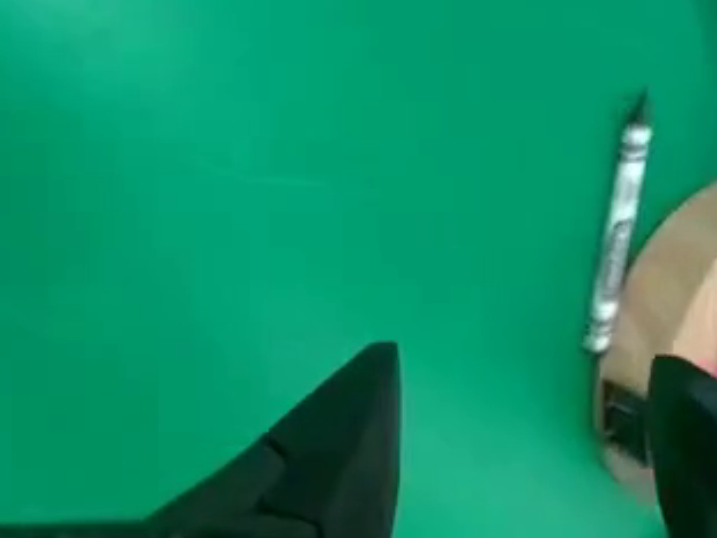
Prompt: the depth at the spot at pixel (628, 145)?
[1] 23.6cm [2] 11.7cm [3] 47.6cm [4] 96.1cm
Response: 1

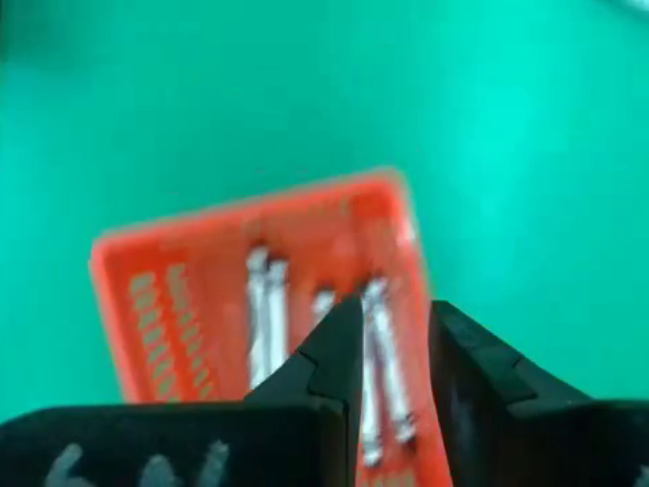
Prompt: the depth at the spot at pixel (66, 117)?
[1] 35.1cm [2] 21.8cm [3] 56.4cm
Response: 2

